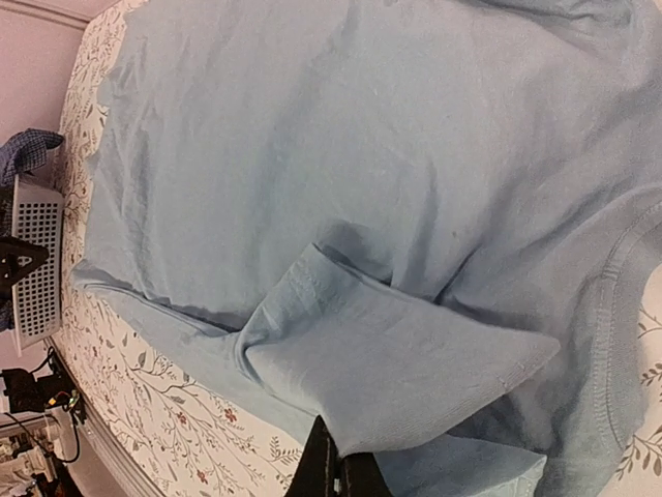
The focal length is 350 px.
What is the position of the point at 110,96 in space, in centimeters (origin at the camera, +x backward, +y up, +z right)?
(-40.6, 21.5, -32.0)

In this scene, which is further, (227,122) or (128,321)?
(128,321)

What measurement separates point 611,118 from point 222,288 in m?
0.288

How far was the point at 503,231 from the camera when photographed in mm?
167

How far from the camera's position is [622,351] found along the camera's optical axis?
5.20 inches

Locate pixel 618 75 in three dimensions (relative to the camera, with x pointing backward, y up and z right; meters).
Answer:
(-0.127, 0.090, 0.149)

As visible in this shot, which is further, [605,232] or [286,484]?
[286,484]

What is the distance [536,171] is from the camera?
156 mm

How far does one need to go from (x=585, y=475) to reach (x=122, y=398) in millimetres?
520

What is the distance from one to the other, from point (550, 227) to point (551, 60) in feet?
0.298

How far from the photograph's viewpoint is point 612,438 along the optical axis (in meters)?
0.130

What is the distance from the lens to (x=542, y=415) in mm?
153

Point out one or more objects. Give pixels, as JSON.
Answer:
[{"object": "neck band", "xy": [610, 312]}, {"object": "check cloth", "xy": [26, 149]}, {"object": "sleeve", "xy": [393, 368]}]

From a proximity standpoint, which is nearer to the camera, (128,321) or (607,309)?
(607,309)

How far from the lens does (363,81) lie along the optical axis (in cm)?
20.5

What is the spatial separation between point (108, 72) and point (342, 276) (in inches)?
19.60

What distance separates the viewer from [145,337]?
13.37 inches

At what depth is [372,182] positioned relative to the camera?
204mm
